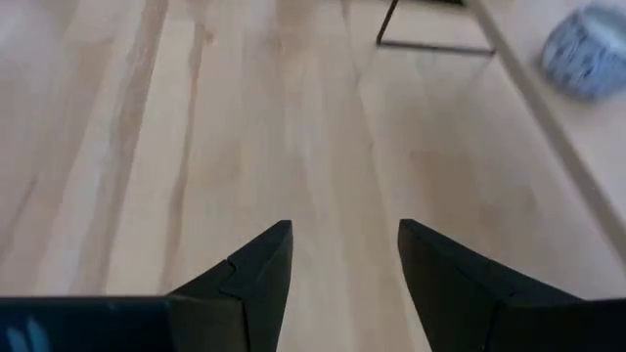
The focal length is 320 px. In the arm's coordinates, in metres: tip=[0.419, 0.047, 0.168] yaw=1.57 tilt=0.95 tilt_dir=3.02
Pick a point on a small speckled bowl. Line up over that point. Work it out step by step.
Small speckled bowl: at (583, 57)
Spot straight below the gripper: (294, 317)
Error right in the picture ≈ 0.158 m
Error up in the picture ≈ 0.125 m
Picture right, in the arm's axes = (cos(yaw), sin(yaw)) = (cos(1.57), sin(1.57)) = (0.001, 1.000)
Picture up, in the arm's axes = (-sin(yaw), cos(yaw)) = (-1.000, 0.001)
Move = error right × picture right + error up × picture up = 0.158 × (0.001, 1.000) + 0.125 × (-1.000, 0.001) = (-0.125, 0.158) m
Target = tip + move = (0.419, 0.047) + (-0.125, 0.158) = (0.294, 0.205) m
Distance to move = √((-0.125)² + 0.158²) = 0.201 m
Lined up before the move (within 0.02 m)? 0.201 ≥ 0.02, so no
